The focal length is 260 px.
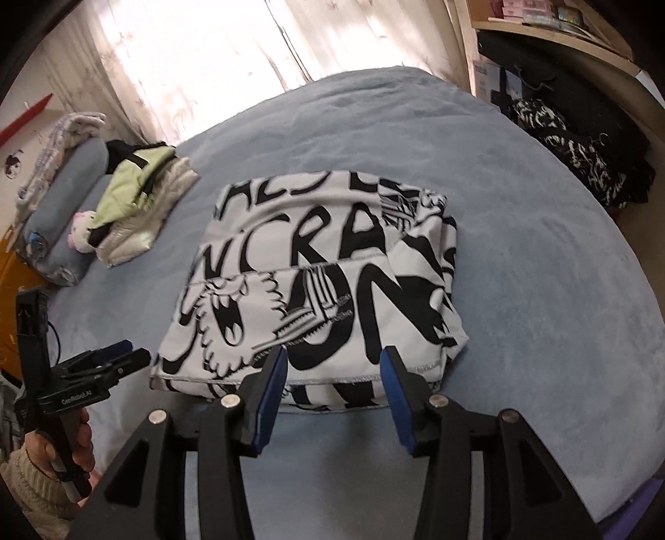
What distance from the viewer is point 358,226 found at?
0.819ft

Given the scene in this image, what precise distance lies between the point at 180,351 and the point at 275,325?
11.7 cm

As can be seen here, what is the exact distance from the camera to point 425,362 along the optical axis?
0.160 metres

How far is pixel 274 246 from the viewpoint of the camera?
0.260 metres

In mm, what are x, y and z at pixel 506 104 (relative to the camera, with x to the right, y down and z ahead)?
(694, -726, 648)

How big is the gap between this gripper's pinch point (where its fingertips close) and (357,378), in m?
0.054

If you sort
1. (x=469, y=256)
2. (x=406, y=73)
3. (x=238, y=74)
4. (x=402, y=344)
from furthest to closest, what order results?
(x=238, y=74)
(x=406, y=73)
(x=469, y=256)
(x=402, y=344)

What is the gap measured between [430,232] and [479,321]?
93mm

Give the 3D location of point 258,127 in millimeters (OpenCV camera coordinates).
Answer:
(-245, -530, 719)

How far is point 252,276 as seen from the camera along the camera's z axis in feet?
0.805

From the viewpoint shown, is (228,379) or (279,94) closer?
(228,379)

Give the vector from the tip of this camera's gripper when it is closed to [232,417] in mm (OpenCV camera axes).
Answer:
(-34, 7, -57)

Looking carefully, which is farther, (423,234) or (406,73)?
(406,73)

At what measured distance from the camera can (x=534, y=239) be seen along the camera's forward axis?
0.229 metres

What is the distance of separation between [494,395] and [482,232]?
18.4 cm

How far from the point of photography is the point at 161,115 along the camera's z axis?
3.363 ft

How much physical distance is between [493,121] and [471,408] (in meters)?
0.581

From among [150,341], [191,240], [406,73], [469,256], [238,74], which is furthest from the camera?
[238,74]

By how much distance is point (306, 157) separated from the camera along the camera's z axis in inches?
18.96

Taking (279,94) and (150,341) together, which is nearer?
(150,341)

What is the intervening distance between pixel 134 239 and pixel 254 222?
45.1cm

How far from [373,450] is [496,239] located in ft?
0.821

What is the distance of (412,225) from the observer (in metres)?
0.240

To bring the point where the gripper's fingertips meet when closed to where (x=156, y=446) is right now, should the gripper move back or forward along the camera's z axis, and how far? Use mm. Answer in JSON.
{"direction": "back", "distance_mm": 77}

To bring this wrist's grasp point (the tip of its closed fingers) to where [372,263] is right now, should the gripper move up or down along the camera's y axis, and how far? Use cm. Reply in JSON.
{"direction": "up", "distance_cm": 5.5}

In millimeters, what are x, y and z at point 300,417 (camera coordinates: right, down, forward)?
(-28, 117, 207)

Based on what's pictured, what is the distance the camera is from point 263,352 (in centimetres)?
20.4
